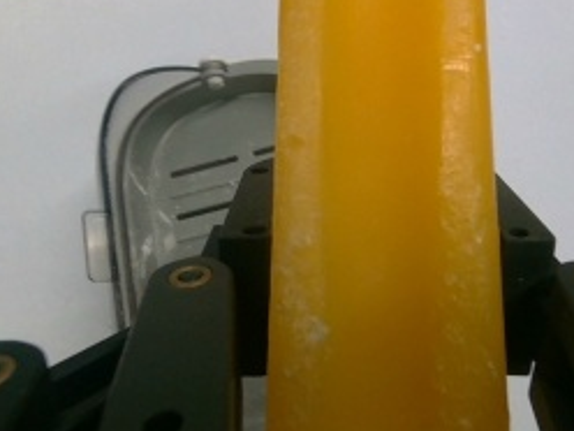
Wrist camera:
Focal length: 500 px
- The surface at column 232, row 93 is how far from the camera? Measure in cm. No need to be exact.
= 18
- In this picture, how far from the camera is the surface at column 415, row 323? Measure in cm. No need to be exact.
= 7
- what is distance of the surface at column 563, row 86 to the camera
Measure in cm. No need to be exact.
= 25
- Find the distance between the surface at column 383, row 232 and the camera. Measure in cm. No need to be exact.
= 7
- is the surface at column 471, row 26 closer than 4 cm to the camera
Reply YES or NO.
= NO.
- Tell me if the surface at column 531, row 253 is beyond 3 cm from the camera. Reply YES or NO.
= YES.
